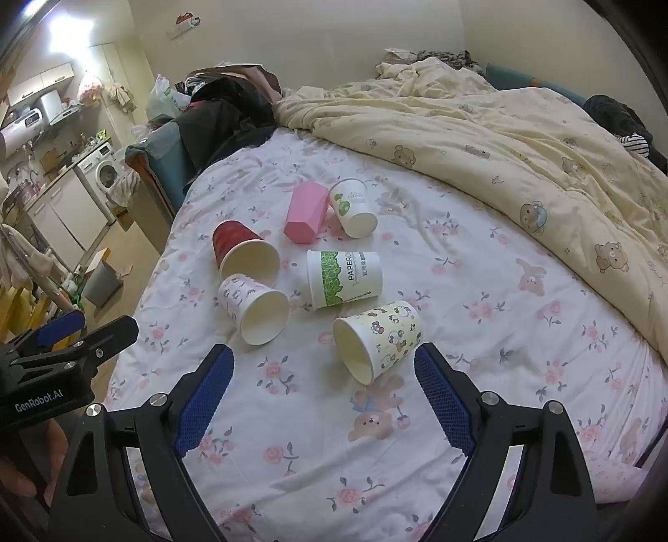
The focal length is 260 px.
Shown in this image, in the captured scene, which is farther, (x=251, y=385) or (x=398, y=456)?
(x=251, y=385)

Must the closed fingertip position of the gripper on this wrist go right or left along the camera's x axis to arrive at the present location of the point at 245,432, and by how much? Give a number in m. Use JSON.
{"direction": "left", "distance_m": 0.083}

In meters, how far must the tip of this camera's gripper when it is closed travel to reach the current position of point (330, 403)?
0.142

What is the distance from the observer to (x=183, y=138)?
22.27 inches

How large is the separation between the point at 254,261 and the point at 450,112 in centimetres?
70.7

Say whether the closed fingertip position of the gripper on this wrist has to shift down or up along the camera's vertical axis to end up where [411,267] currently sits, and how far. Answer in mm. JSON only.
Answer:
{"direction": "up", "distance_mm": 51}

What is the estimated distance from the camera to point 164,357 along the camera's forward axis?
0.298 meters

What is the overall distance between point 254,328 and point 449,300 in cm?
23.5

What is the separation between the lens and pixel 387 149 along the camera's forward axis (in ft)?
1.624

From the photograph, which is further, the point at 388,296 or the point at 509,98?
the point at 509,98

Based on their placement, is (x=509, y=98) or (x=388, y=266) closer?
(x=388, y=266)

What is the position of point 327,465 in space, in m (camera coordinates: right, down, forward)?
(0.003, 0.172, 0.189)

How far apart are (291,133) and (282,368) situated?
31.83 inches

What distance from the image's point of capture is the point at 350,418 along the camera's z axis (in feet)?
0.727

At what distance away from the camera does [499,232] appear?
0.326 metres

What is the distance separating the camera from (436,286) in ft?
1.008

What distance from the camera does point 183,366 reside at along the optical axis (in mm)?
286

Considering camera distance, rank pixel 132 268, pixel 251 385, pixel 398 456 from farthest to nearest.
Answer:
pixel 132 268 → pixel 251 385 → pixel 398 456

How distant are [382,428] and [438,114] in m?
0.784

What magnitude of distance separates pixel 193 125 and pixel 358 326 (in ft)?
2.575

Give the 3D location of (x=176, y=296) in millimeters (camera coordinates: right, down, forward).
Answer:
(-236, 30, 365)

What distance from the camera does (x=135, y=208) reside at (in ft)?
2.524

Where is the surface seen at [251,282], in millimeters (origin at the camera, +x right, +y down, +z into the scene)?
(-84, 5, 292)

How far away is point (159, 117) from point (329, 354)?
1086mm

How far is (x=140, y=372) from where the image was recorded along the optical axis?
10.94 inches

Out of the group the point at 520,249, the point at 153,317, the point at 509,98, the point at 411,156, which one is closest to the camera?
the point at 520,249

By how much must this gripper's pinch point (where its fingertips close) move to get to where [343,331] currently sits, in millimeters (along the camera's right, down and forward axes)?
(18, 16, 113)
